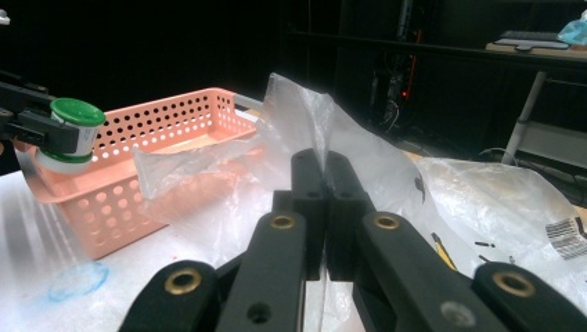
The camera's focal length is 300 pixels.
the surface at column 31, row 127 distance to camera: 9.1 inches
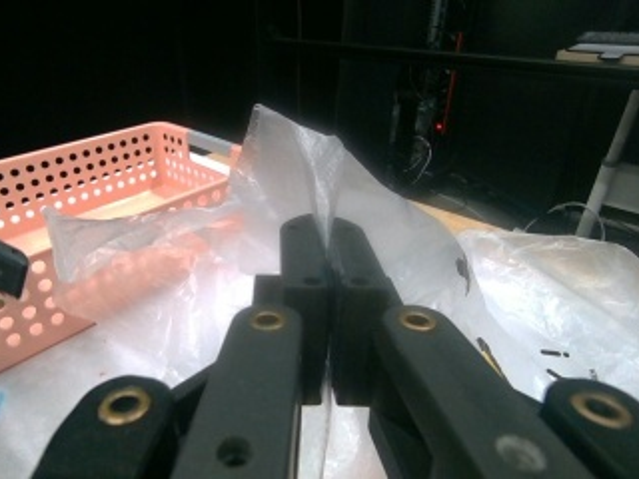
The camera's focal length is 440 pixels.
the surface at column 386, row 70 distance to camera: 64.0 inches
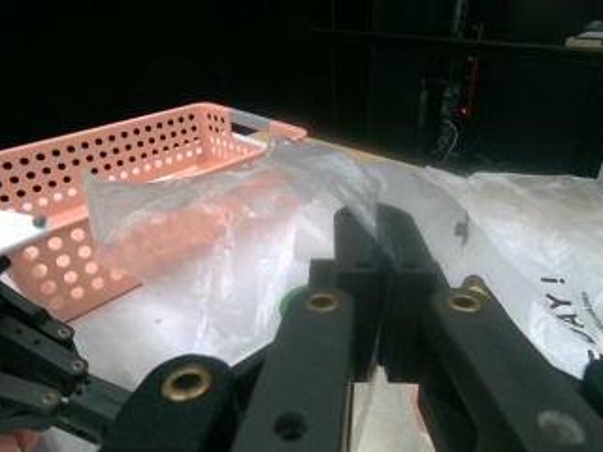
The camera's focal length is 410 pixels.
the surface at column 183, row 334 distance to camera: 12.0 inches
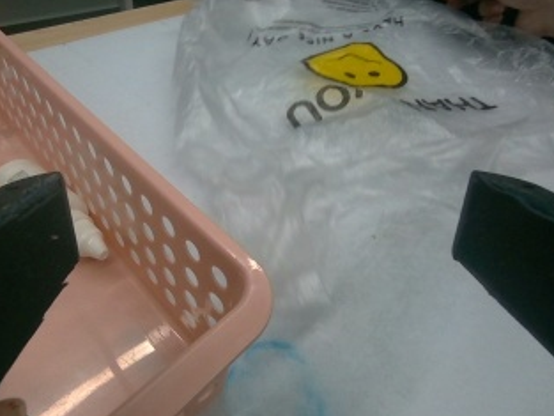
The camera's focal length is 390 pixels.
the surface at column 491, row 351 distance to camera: 8.1 inches
